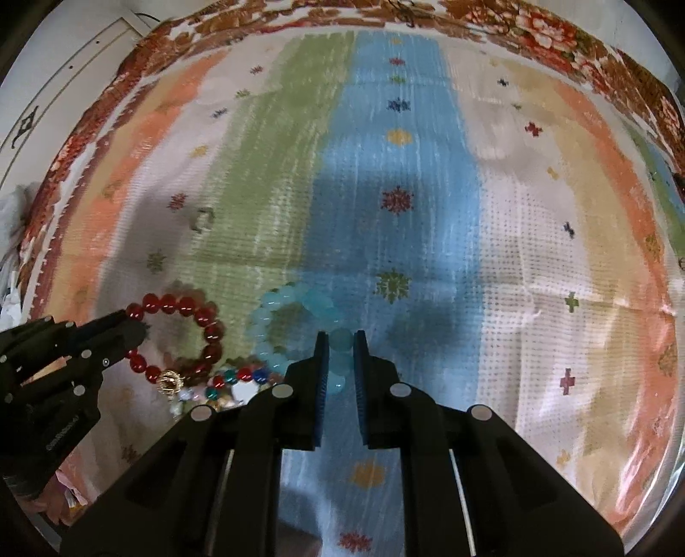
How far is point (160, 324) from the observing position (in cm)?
16.7

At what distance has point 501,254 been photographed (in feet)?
0.511

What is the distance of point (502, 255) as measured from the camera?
155 mm

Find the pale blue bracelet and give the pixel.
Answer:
[296, 315]

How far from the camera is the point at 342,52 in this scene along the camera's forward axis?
10.18 inches

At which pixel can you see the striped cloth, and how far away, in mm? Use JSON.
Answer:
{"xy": [428, 180], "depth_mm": 176}

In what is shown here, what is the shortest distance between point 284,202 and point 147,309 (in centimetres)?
12.4

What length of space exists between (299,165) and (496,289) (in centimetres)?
17.0

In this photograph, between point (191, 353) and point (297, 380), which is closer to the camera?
point (297, 380)

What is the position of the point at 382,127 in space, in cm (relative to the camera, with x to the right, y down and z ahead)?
(3.4, -12.9, 19.8)

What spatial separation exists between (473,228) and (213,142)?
9.80 inches

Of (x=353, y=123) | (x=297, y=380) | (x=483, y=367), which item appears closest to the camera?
(x=297, y=380)

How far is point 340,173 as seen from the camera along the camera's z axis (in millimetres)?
186

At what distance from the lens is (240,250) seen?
6.98 inches

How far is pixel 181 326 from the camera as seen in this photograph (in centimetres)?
16.5

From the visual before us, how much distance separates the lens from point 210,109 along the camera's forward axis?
0.242 m

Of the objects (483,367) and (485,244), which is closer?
(483,367)

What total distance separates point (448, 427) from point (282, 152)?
0.218m

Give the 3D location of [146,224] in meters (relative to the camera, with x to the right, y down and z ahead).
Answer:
(-0.188, -0.051, 0.197)
